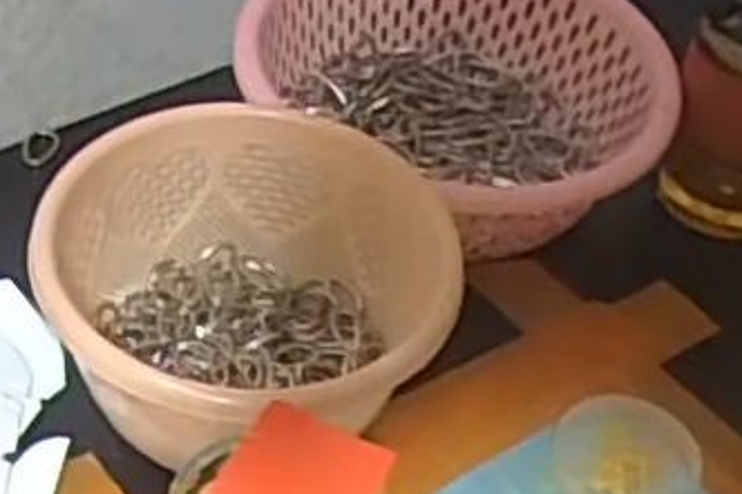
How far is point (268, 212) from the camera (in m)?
0.53
